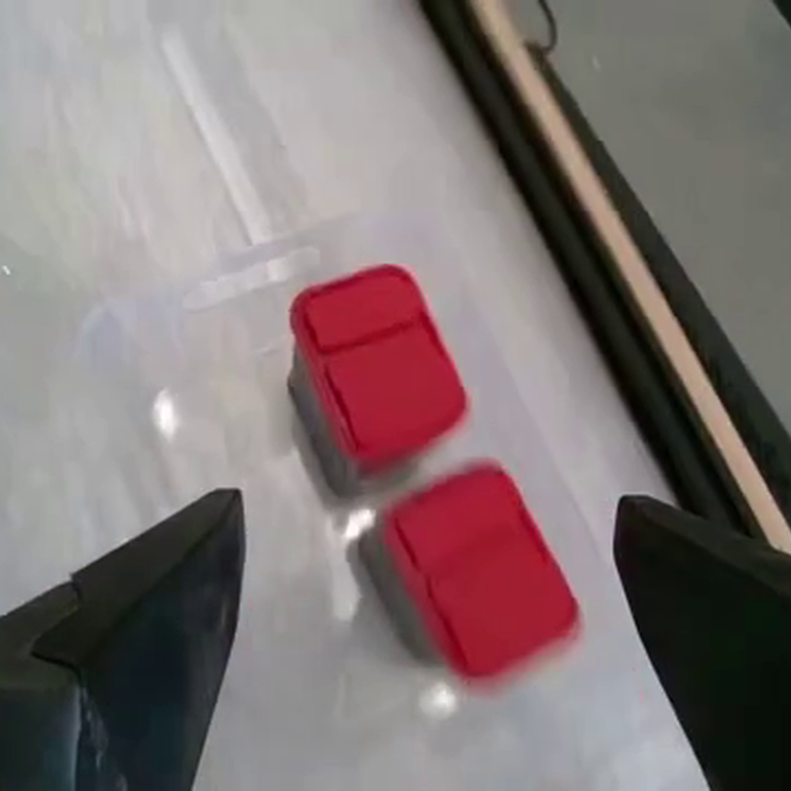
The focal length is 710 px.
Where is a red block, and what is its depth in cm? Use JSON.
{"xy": [469, 574], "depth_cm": 22.8}
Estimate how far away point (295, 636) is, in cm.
30.0
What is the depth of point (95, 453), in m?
0.315
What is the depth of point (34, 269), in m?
0.338
